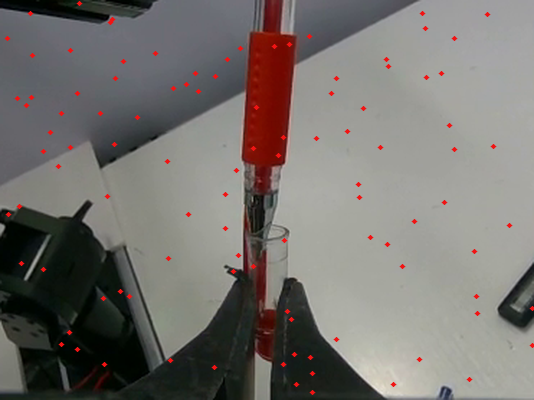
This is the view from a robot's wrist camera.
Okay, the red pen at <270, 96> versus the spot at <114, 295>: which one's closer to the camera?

the red pen at <270, 96>

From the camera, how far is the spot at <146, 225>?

approximately 59.5cm

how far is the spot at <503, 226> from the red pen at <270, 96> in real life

approximately 39.2cm

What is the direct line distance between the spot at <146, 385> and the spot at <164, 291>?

approximately 45.8cm

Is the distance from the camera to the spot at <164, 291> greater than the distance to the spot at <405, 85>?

nope

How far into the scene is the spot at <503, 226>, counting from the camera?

approximately 46.4cm

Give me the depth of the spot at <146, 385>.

approximately 8.2cm

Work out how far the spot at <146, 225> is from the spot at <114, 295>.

approximately 8.9cm

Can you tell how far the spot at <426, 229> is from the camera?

approximately 48.6cm

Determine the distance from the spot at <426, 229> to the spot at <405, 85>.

approximately 20.1cm

